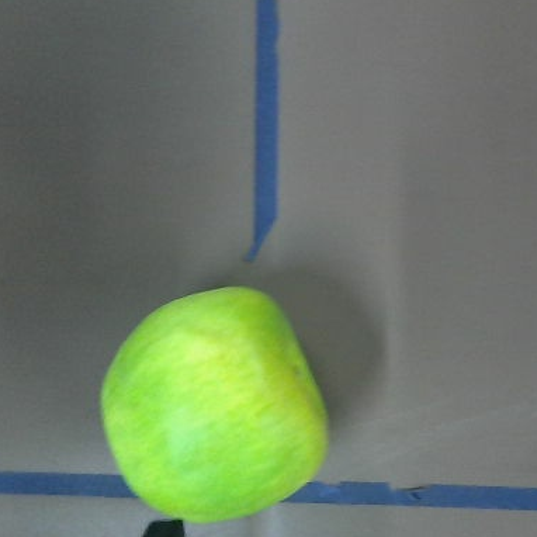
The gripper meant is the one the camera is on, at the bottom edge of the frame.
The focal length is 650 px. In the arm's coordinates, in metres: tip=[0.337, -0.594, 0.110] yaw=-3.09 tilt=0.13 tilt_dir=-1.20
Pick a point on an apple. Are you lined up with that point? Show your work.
Apple: pixel (214, 413)
Spot straight below the gripper: (372, 434)
Offset right in the image ≈ -0.054 m
Offset up in the image ≈ 0.019 m
Image right, in the arm's axes = (cos(yaw), sin(yaw)) = (cos(-3.09), sin(-3.09)) = (-0.999, -0.052)
Image up, in the arm's axes = (-sin(yaw), cos(yaw)) = (0.052, -0.999)
Move = offset right · image right + offset up · image up = -0.054 · (-0.999, -0.052) + 0.019 · (0.052, -0.999) = (0.055, -0.016) m
New position = tip + move = (0.337, -0.594) + (0.055, -0.016) = (0.392, -0.610) m
Distance to move = √(0.055² + (-0.016)²) = 0.057 m
Lined up (within 0.02 m)? 0.057 ≥ 0.02, so no
